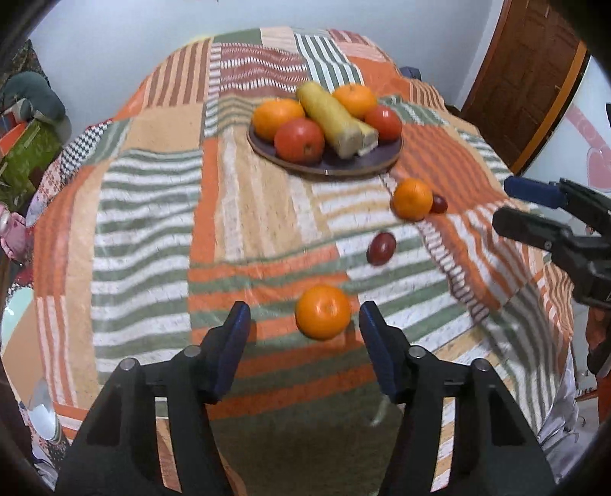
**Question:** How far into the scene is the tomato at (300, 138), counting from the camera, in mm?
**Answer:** Roughly 202 mm from the viewpoint.

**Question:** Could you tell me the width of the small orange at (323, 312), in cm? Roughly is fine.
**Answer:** Something like 3 cm.

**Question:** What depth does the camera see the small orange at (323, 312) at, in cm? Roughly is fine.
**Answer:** The camera is 13 cm from the small orange at (323, 312).

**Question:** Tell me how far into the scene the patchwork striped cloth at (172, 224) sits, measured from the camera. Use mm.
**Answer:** I'd say 189 mm.

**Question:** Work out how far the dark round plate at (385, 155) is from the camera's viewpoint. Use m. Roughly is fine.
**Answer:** Close to 0.24 m.

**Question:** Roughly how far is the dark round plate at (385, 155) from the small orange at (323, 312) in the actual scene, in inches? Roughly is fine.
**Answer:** Around 8 in, point to point.

